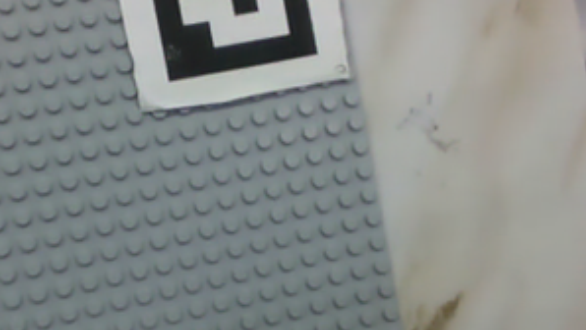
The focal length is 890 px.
Operator: Estimate, in the real 3D scene, the distance from the spot at pixel <209, 299> to the spot at pixel <242, 146>. (Unit: centimetres)
Robot: The distance is about 5.0 cm.
Operator: Report the depth value at the spot at pixel <351, 110>. (Unit: centimetres)
Robot: I'd estimate 29.8 cm.
Operator: Is the spot at pixel <128, 97> more distant from the camera than 70 cm? (yes/no)
Robot: no
Operator: Give an estimate of the distance between the spot at pixel <351, 110> and the spot at pixel <435, 281>. (Unit: centimetres)
Robot: roughly 6.5 cm
Operator: Depth of the spot at pixel <490, 126> from the viewer (centimetres)?
Robot: Maybe 31.6 cm.
